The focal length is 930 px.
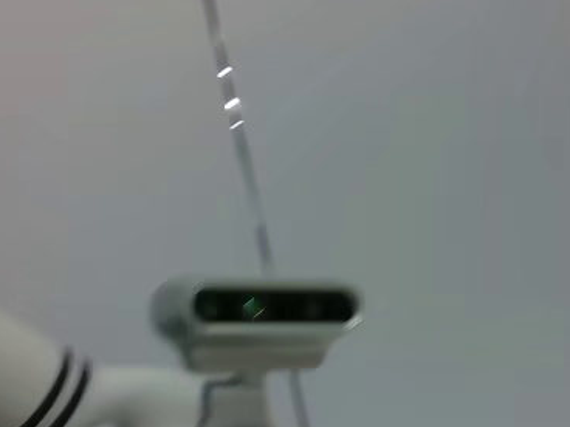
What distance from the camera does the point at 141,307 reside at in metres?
0.836

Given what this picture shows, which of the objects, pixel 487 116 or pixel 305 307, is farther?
pixel 487 116

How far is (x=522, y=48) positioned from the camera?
2.909ft

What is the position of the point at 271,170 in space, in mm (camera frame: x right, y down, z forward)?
(-12, -39, 859)

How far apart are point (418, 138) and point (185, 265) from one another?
245 millimetres

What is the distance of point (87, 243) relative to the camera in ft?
2.752

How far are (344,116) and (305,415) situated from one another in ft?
0.907

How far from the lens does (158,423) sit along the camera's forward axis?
46.7 centimetres

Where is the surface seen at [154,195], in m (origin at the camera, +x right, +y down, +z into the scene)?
(-0.115, -0.015, 0.846)

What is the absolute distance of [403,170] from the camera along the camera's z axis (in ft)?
2.850

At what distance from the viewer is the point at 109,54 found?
0.855 m

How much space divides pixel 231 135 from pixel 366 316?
0.672 feet

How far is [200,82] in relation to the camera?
33.84 inches

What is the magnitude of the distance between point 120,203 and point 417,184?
268 millimetres

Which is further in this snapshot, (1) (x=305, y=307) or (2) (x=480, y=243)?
(2) (x=480, y=243)

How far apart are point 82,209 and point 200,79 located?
0.155 metres

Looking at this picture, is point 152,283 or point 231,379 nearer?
point 231,379

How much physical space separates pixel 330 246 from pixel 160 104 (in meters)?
0.197

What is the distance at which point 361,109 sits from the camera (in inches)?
34.26

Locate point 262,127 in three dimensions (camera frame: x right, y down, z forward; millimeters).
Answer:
(-20, -78, 862)

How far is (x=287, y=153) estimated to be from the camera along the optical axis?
2.827 feet
